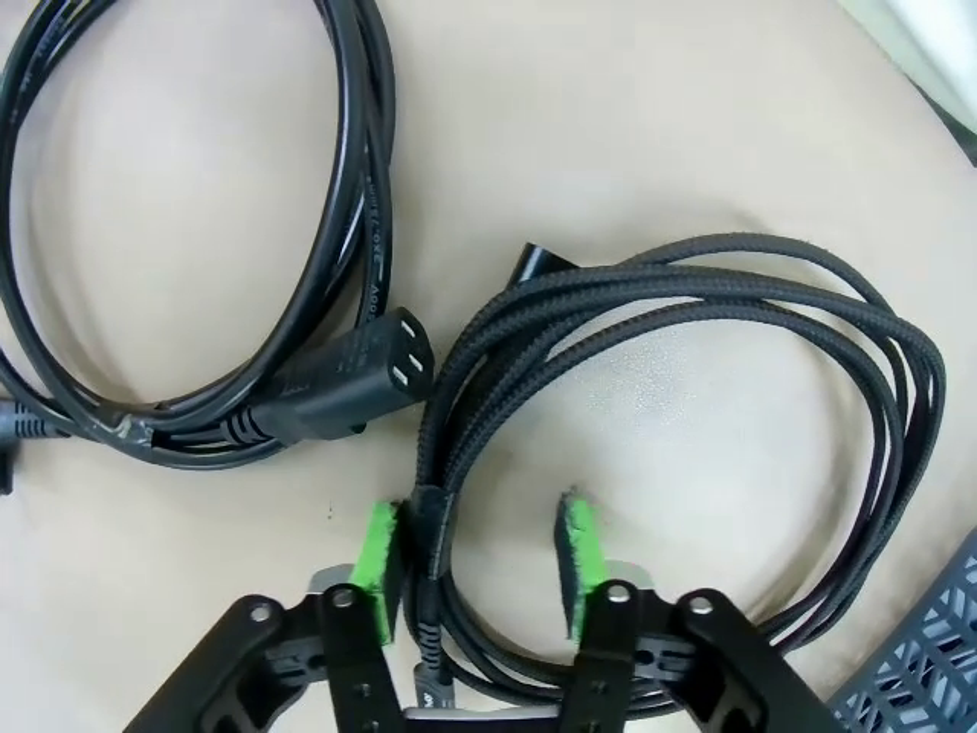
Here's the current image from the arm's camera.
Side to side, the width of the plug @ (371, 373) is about 0.021 m.
